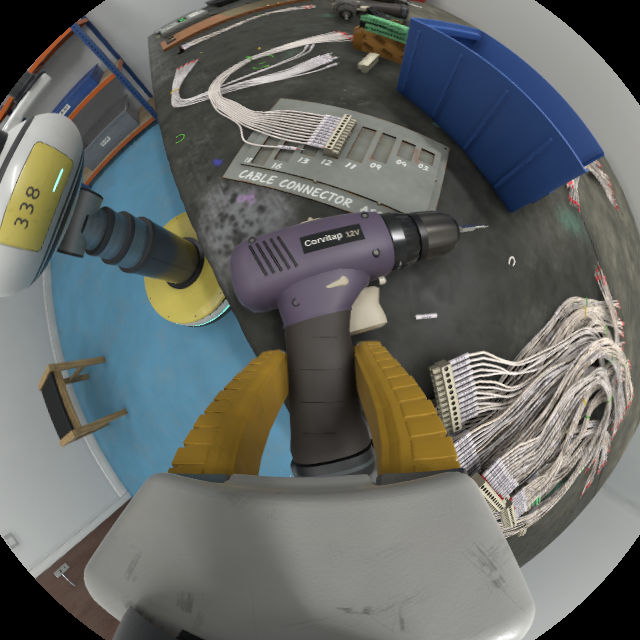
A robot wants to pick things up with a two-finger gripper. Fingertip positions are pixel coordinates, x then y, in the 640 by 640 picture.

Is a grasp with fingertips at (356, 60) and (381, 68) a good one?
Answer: Yes

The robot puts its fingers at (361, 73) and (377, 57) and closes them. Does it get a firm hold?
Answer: No

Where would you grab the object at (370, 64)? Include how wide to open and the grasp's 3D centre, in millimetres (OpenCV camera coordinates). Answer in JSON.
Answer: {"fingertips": [[357, 61], [380, 67]], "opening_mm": 37, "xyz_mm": [75, -392, 193]}

